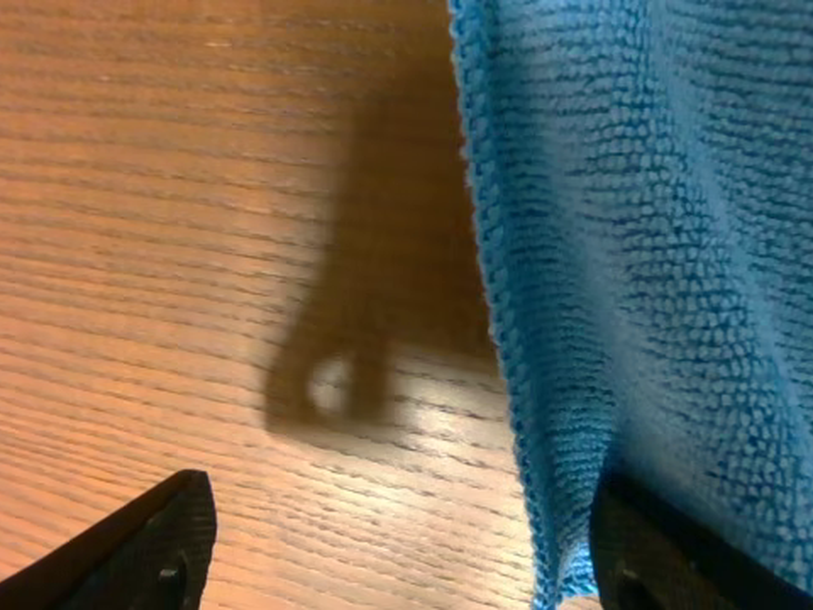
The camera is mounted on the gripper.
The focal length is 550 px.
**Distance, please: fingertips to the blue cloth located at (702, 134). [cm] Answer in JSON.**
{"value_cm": 7.3}

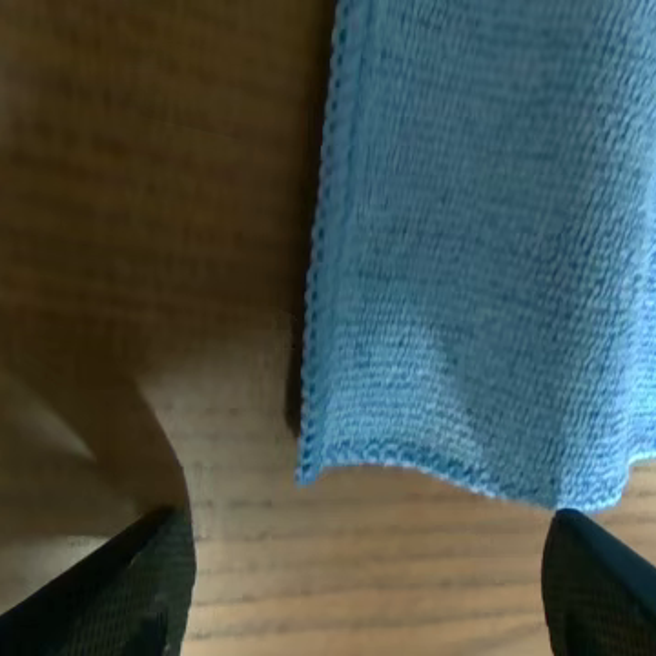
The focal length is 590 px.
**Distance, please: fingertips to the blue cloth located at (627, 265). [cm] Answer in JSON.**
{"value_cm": 6.0}

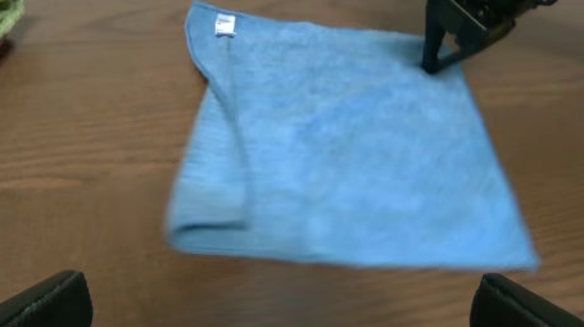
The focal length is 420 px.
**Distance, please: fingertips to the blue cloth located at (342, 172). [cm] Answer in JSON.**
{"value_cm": 23.1}

